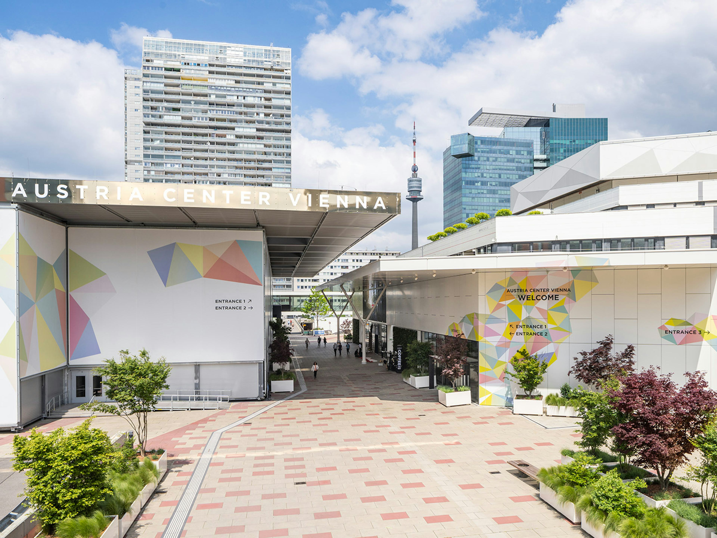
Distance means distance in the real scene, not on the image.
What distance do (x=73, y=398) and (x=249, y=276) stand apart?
31.8 feet

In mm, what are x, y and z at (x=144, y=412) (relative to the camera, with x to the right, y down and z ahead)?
(-6104, 4101, 13234)

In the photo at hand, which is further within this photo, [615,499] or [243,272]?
[243,272]

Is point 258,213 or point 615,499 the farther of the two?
point 258,213

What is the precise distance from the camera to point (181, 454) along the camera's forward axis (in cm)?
1477

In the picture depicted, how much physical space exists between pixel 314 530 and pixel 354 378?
68.4 feet

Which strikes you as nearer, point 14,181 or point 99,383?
point 14,181

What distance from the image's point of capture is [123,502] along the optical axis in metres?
9.92

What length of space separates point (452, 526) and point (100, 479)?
23.9 ft

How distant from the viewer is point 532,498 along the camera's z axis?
1130 cm

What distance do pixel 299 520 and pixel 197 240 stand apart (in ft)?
49.4

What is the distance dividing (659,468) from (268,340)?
2317 cm

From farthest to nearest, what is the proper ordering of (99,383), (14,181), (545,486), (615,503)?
(99,383)
(14,181)
(545,486)
(615,503)

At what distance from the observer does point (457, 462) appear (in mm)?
13828

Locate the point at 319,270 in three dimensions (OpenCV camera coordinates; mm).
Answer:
(-4197, 109, 49281)

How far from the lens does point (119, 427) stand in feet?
59.7

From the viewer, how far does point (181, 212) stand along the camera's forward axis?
1939 cm

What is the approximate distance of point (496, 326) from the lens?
20.8 metres

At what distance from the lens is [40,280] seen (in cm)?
1897

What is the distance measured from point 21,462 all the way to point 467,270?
17214 millimetres

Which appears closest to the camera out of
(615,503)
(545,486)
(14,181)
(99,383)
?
(615,503)

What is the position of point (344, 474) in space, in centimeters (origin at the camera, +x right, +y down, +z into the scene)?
(-38, 573, 1294)

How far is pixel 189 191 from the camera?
59.0 ft
